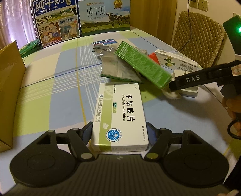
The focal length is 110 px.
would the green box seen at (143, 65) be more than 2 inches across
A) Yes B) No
B) No
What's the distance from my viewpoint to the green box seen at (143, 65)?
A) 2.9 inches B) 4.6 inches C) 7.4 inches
C) 7.4 inches
